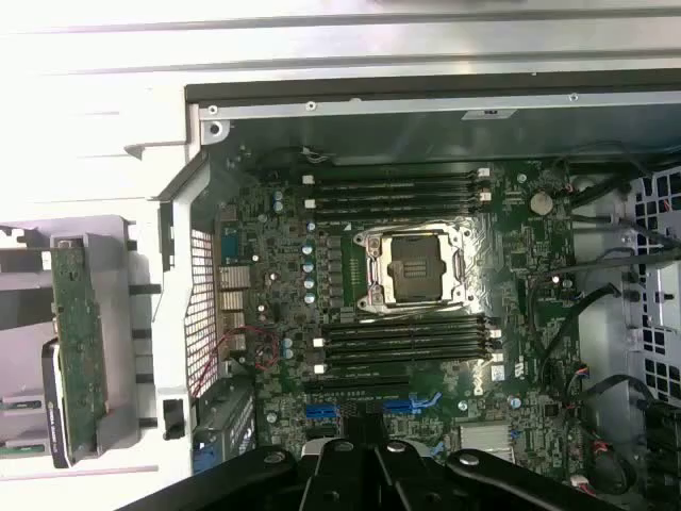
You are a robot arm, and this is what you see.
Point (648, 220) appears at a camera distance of 35.7 cm.
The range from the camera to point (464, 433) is 35.6 cm.
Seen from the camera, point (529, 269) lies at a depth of 36.5 cm.
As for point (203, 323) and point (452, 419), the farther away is point (452, 419).
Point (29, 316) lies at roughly 33.5 cm from the camera.
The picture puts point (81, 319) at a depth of 32.0 cm.
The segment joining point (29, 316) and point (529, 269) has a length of 42.0 cm.
